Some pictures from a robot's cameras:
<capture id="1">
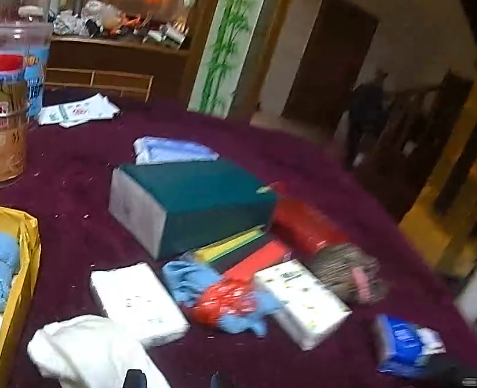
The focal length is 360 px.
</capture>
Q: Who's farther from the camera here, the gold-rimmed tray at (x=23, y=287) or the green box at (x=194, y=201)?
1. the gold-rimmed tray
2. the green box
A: 2.
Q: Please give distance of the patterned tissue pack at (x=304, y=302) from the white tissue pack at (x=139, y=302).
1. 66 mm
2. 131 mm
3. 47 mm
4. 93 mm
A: 2.
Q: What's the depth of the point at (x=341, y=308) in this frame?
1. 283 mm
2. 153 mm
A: 1.
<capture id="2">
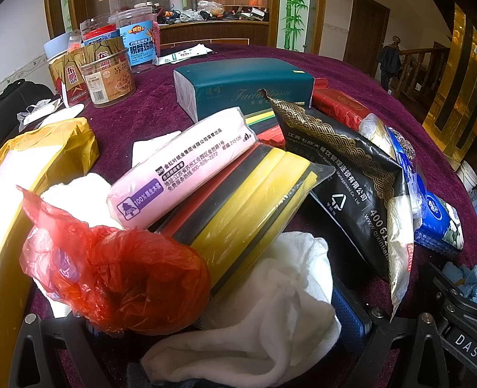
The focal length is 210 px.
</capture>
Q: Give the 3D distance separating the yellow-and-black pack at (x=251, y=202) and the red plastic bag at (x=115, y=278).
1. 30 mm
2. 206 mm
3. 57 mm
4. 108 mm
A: 3.
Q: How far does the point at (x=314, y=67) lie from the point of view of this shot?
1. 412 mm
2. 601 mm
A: 1.
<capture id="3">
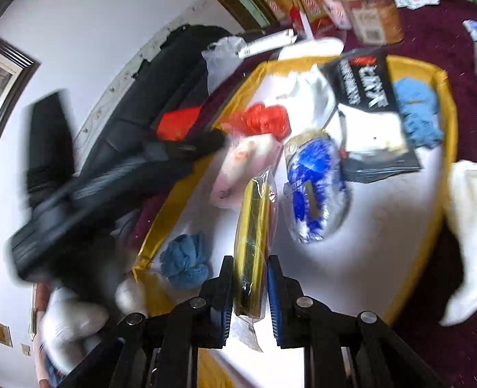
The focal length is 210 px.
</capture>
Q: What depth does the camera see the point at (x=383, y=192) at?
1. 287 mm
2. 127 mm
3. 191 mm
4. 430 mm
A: 2.
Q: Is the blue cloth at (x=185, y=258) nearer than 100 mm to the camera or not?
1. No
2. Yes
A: 1.
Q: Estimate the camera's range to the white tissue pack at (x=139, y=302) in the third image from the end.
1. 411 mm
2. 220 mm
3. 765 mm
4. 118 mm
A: 2.
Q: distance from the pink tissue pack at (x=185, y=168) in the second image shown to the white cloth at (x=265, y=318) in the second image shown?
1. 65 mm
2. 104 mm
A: 1.
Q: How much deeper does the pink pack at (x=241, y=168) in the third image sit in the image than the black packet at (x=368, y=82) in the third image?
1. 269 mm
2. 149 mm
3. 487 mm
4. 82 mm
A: 4.
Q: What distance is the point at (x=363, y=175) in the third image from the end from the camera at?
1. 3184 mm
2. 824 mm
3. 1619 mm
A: 1.
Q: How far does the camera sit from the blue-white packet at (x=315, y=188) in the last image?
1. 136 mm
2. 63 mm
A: 1.
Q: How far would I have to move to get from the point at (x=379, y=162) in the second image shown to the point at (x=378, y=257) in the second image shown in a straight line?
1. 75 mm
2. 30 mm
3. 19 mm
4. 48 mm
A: 4.
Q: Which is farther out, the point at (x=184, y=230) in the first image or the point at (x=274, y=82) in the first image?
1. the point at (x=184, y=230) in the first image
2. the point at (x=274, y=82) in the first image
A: 2.
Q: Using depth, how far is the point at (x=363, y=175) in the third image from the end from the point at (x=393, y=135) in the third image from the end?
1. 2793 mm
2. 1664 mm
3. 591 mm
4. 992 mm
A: 3.
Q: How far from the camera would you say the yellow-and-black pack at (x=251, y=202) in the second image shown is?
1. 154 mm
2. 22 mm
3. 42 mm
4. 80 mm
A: 4.
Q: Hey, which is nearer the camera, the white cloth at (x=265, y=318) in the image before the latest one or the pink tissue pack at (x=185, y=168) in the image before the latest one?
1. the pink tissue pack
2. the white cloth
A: 2.
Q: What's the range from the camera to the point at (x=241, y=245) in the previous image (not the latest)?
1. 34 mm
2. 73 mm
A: 2.
